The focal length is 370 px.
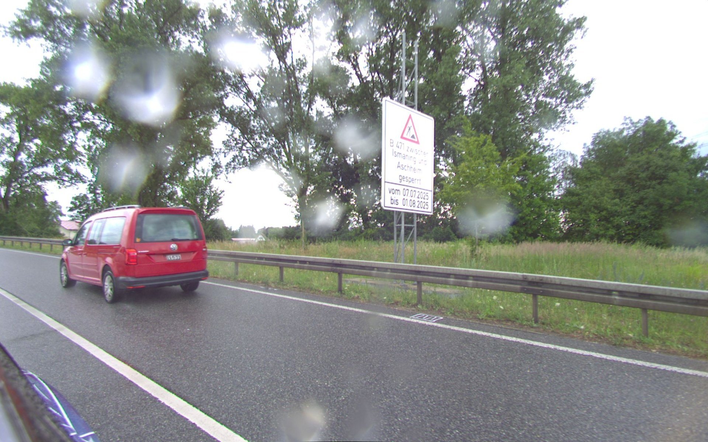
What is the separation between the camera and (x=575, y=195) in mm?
29485

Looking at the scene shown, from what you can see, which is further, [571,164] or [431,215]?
[571,164]

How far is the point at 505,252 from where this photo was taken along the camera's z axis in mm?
13730

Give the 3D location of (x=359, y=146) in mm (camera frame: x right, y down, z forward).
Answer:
(1275, -8029, 41588)

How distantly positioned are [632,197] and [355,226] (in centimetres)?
2355

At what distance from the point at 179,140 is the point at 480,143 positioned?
39443 millimetres

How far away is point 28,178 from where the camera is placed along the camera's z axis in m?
55.8

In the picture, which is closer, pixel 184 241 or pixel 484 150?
pixel 184 241

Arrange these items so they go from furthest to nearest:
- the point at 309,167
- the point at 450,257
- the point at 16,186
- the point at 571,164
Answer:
the point at 16,186 → the point at 571,164 → the point at 309,167 → the point at 450,257

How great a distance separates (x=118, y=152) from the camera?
124 feet

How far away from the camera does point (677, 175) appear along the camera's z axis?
24.2 meters

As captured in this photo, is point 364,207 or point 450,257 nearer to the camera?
point 450,257

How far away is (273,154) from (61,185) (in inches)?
1595

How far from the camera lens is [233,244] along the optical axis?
21.4 feet

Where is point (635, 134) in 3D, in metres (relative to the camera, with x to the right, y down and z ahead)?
(24.80, -7.14, 31.84)

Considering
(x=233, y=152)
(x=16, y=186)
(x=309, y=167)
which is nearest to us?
(x=309, y=167)

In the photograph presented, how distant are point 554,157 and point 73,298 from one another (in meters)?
32.5

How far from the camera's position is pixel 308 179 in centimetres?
2094

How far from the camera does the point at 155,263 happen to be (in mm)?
5740

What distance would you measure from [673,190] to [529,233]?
8.87 metres

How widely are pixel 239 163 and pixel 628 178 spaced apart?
37.4 meters

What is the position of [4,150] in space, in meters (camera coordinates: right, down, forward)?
(-49.69, -9.78, 53.19)

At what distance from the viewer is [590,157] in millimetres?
36247
